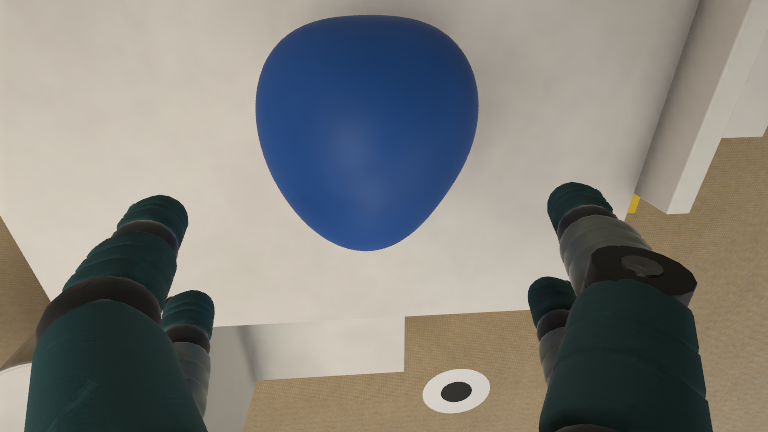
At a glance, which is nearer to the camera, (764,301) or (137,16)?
(137,16)

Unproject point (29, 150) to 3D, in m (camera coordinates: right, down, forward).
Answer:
(-0.348, -0.064, 0.354)

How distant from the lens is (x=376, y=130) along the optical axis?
15.1 cm

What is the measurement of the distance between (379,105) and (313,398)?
1427 mm

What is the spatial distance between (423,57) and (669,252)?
130.6 centimetres

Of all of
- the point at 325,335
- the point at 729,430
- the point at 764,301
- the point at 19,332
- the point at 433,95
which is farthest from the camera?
the point at 729,430

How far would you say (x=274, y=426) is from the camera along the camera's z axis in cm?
141.5

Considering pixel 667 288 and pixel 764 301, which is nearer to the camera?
pixel 667 288

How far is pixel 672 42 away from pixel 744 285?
4.362ft

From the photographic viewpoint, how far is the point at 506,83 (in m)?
0.350

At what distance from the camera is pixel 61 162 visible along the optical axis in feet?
1.186

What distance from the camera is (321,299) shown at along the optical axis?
463mm

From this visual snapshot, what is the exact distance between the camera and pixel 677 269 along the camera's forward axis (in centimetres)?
7.0

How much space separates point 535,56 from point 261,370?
0.793m

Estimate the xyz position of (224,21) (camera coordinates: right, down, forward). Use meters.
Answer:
(-0.138, -0.168, 0.312)

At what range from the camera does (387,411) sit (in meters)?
1.412

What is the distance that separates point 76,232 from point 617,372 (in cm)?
51.0

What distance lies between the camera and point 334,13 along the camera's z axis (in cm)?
31.4

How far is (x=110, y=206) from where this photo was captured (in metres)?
0.387

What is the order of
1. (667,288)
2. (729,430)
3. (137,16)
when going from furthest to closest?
(729,430), (137,16), (667,288)

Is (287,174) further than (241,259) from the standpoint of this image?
No

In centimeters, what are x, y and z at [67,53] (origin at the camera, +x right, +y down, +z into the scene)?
(-27.8, -14.3, 31.7)

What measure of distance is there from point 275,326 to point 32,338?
0.674m
